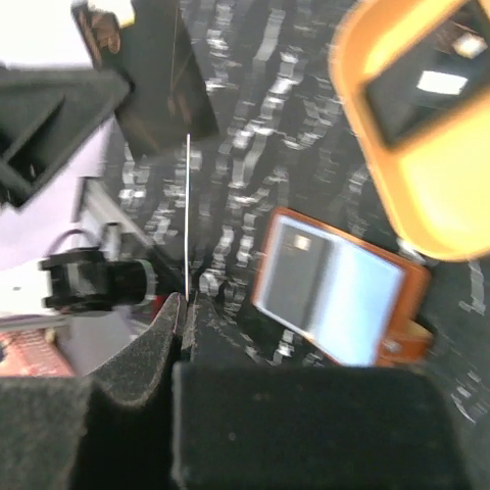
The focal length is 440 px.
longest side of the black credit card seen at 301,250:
85 millimetres.
